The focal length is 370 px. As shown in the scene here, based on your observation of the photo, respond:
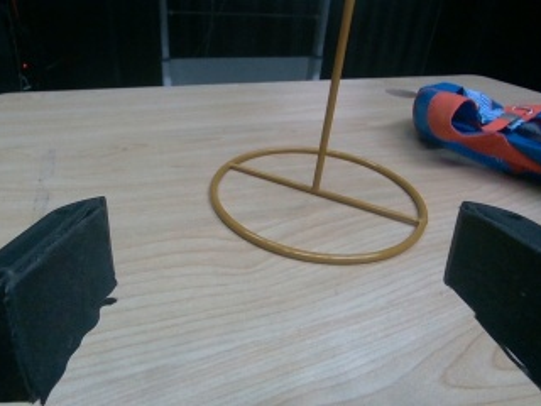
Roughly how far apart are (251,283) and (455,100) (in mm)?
268

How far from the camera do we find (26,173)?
0.277 metres

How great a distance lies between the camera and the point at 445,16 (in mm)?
1443

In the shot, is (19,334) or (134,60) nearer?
(19,334)

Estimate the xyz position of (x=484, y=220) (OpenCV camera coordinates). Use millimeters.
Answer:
(48, 4, 85)

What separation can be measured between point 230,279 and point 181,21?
178.4 centimetres

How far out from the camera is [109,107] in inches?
16.51

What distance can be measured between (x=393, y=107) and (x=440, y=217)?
26.7cm

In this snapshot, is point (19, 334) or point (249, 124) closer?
point (19, 334)

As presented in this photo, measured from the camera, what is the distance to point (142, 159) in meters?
0.312

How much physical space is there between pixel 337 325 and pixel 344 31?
17.3 centimetres

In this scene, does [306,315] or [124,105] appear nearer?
[306,315]

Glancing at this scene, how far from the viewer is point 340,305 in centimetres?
19.2

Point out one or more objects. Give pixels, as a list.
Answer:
- cap [513, 134]
- base ring [318, 207]

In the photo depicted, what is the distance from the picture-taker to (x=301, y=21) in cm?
197.9

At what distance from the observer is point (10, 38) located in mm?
1059

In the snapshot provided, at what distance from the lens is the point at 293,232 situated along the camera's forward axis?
0.242 meters

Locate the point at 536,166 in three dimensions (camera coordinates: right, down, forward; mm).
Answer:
(222, -30, 321)
